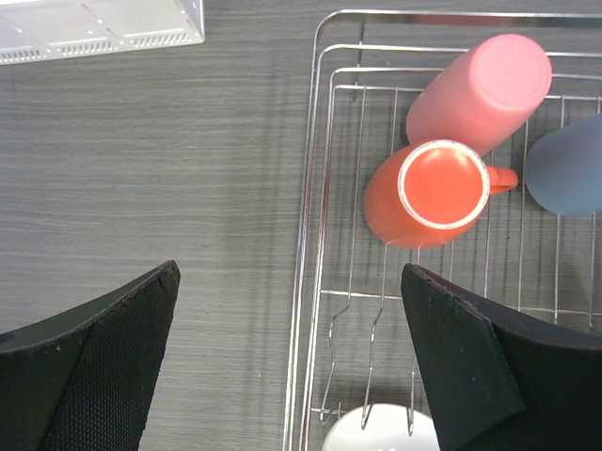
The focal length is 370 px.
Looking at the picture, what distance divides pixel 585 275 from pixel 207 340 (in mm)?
367

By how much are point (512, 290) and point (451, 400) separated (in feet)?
0.939

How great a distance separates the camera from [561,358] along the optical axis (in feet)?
0.207

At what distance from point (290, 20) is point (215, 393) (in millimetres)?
386

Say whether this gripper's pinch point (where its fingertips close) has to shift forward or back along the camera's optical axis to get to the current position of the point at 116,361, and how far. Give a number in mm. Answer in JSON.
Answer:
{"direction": "back", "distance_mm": 53}

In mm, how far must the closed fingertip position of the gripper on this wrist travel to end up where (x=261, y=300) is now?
226

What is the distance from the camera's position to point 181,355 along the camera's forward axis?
1.213ft

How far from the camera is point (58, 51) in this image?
1.258 feet

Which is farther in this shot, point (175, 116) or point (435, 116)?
point (175, 116)

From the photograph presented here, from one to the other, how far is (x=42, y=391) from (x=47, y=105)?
0.430 m

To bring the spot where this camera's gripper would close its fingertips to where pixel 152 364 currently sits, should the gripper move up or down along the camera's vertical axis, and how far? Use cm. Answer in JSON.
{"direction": "down", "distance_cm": 2.7}

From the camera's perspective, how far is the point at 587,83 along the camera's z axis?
349 mm

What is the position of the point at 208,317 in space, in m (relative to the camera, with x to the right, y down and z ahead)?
(-0.094, 0.090, 0.369)

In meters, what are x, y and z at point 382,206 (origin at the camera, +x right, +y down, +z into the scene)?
(0.059, -0.016, 0.269)

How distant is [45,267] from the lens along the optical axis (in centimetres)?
38.6

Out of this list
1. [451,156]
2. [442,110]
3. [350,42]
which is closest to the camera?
[451,156]

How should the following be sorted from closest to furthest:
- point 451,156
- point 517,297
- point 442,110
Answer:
point 451,156, point 442,110, point 517,297

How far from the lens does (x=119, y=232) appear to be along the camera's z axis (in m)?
0.381

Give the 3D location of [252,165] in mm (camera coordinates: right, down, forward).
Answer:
(-50, -62, 373)

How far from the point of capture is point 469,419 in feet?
0.313

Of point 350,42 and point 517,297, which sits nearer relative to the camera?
point 517,297

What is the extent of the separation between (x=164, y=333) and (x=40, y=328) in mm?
52

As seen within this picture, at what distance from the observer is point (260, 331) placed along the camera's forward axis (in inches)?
14.34

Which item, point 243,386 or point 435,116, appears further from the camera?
point 243,386

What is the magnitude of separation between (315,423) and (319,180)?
0.236m

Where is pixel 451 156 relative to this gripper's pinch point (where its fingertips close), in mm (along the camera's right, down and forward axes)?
(97, -63, 82)

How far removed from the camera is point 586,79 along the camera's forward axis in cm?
34.9
